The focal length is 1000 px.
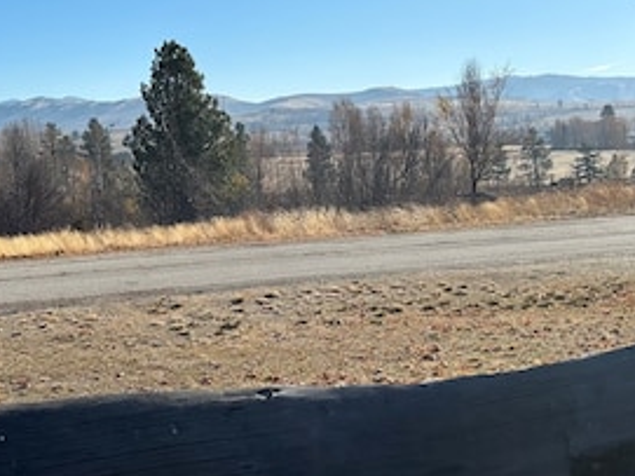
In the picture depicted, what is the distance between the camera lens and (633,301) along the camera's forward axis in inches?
476

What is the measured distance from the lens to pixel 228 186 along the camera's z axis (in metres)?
39.5

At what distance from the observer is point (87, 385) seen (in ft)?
26.6

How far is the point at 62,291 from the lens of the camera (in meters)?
15.1

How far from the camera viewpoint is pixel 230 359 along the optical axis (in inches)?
368

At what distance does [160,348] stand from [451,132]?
131 ft

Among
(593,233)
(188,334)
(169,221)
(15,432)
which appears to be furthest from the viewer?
(169,221)

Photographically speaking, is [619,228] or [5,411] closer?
[5,411]

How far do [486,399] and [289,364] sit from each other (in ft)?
22.5

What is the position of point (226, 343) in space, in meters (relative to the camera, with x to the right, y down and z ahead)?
(-0.95, 1.07, 10.31)

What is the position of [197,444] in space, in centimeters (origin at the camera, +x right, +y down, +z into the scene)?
(-23, 38, 189)

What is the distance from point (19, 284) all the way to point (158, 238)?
8.55 m

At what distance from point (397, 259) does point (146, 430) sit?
16565 mm

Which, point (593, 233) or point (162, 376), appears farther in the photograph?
point (593, 233)

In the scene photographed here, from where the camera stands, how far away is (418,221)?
2776 centimetres

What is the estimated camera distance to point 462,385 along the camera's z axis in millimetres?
2170

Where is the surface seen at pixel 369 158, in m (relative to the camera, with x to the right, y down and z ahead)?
(2.40, -3.85, 48.45)

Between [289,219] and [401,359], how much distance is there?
732 inches

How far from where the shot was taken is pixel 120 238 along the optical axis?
82.4 feet

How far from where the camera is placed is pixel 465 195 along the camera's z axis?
43.3 metres

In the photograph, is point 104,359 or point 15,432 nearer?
point 15,432

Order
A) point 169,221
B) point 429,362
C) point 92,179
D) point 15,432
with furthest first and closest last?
point 92,179
point 169,221
point 429,362
point 15,432

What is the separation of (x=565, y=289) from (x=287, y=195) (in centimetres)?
3229
